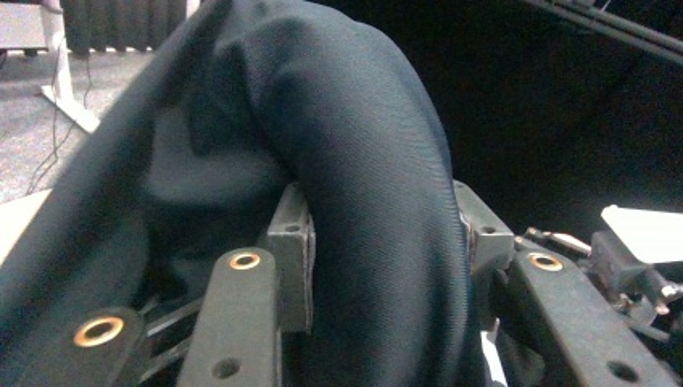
more distant of the spot at (55, 108) / the spot at (550, 181): The spot at (55, 108).
the spot at (427, 144) depth from viewpoint: 3 inches.
the spot at (582, 291)–the spot at (501, 187) distance: 43 inches.
the spot at (501, 187) observed depth: 42 inches.
the spot at (258, 295) ↔ the spot at (550, 181) distance: 44 inches.
camera proximity the spot at (66, 76) vs the spot at (582, 291): The spot at (582, 291).
